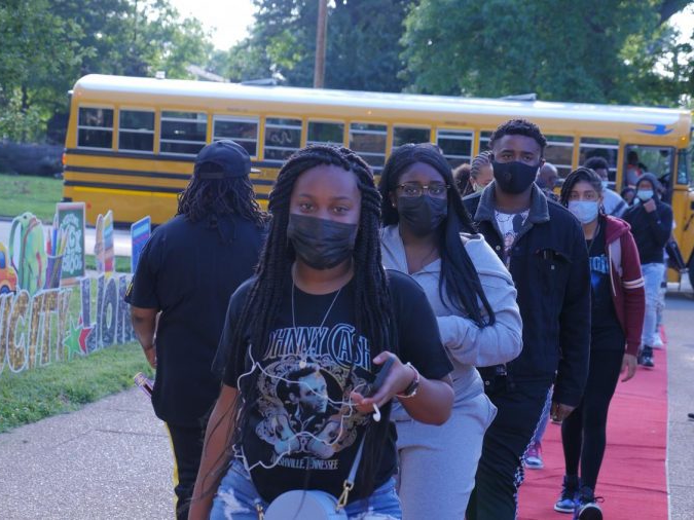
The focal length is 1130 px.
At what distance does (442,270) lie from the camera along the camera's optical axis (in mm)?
3831

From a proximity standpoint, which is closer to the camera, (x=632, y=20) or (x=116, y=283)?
(x=116, y=283)

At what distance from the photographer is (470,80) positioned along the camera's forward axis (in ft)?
92.3

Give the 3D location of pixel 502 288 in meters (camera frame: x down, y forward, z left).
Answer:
(0.10, 3.87, -0.53)

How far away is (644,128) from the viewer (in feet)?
60.5

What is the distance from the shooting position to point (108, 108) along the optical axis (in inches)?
774

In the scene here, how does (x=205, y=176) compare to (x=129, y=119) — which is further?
(x=129, y=119)

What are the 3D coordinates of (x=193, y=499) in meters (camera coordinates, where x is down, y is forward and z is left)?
(0.64, 3.00, 0.41)

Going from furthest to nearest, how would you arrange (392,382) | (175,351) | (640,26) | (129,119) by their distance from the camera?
1. (640,26)
2. (129,119)
3. (175,351)
4. (392,382)

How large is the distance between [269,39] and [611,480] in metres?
39.0

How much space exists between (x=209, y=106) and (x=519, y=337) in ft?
52.6

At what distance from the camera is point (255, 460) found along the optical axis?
283cm

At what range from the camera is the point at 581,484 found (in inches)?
232

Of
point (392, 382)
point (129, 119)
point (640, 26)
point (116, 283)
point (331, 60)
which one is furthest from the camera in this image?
point (331, 60)

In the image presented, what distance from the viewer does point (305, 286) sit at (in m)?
2.92

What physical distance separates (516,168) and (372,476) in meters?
2.17

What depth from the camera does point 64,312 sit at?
9.34 meters

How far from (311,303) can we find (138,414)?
5383mm

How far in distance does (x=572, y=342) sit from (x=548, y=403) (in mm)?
519

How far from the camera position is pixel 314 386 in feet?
9.06

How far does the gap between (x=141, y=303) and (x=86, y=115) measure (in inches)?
635

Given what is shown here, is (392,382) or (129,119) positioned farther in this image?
(129,119)

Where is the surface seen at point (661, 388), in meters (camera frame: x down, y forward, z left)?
(1.19, 10.37, -2.90)
